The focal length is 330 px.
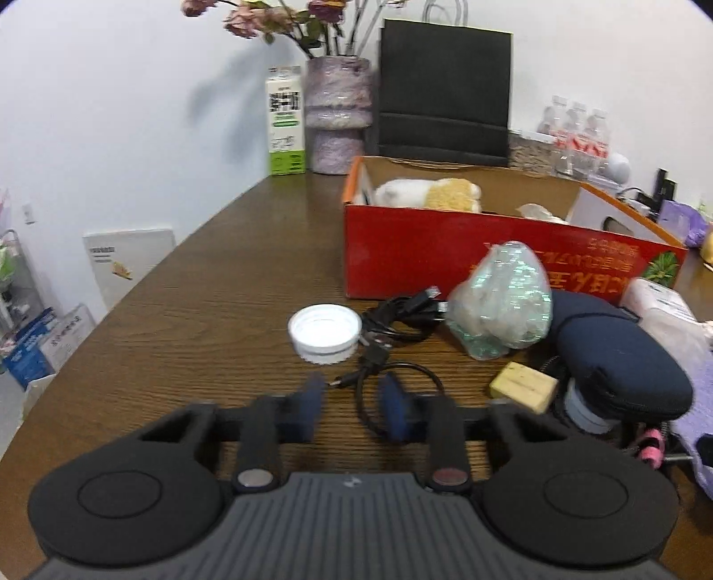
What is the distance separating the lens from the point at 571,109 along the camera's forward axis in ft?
1.848

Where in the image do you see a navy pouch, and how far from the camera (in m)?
(619, 366), 0.110 m

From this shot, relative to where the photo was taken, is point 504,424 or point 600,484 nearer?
point 600,484

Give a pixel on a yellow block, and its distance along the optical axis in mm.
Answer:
[523,391], 148 mm

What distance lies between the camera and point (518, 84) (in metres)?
0.572

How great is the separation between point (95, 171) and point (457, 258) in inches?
42.78

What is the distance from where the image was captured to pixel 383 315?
0.210 m

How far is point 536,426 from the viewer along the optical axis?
0.258 ft

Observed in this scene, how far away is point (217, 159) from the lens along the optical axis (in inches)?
28.86

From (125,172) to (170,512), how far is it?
3.390 ft

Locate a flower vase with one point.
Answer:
(338, 116)

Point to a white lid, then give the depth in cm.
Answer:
[324, 333], 19.0 cm

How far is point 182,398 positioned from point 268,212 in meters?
0.321

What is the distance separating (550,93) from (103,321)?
90.2cm

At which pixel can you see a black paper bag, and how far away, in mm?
(443, 94), 526 mm

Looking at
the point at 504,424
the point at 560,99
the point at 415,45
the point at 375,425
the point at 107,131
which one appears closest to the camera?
the point at 504,424

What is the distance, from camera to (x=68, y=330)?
945 millimetres

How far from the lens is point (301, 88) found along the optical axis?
558mm

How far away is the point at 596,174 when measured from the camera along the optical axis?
0.584 meters

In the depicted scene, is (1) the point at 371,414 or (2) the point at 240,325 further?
(2) the point at 240,325

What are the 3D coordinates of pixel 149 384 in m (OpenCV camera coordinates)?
(-0.124, 0.052, 0.171)

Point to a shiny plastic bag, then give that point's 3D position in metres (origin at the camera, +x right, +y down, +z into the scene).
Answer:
(499, 304), at (0.077, 0.003, 0.165)

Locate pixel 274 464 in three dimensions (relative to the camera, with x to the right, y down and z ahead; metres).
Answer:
(-0.017, 0.036, 0.064)
